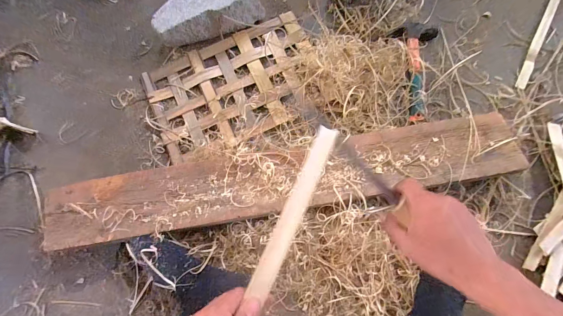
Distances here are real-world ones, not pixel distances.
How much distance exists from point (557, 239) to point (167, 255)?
2.191 feet

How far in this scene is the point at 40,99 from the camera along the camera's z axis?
1.897 feet

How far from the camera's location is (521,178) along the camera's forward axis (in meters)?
0.52

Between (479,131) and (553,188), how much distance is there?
18.4cm

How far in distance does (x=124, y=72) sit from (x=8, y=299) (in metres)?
0.46

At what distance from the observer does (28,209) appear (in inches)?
21.30

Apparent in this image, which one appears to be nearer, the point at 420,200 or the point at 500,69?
the point at 420,200

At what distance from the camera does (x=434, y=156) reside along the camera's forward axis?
1.607ft

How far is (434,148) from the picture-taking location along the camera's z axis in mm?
495

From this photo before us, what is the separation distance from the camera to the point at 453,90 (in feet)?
1.86

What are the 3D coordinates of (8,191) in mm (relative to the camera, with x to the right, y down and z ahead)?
(-517, 64, 535)

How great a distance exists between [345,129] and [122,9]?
1.807 feet

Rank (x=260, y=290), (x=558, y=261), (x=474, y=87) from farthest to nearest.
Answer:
(x=474, y=87) > (x=558, y=261) > (x=260, y=290)

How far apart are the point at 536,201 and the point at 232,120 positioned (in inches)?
23.03

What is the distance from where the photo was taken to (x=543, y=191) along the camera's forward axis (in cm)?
51.9

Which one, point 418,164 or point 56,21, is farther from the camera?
point 56,21

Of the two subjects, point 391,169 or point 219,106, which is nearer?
point 391,169

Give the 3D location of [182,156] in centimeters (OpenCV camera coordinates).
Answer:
(-19.0, -0.2, 54.2)

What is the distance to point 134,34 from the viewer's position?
60.6cm

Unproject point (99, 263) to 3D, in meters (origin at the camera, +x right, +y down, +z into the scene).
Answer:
(-0.329, 0.192, 0.512)

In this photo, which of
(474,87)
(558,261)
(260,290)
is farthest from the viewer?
(474,87)

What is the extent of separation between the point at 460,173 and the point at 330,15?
407mm

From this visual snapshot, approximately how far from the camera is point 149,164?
54.5 centimetres
